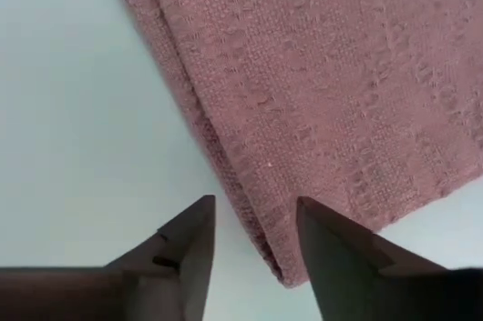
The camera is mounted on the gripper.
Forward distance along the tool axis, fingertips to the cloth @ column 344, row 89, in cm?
4.7

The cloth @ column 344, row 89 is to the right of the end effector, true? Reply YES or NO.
YES

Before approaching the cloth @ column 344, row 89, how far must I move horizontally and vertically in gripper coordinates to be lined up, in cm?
right 4.6, up 3.7

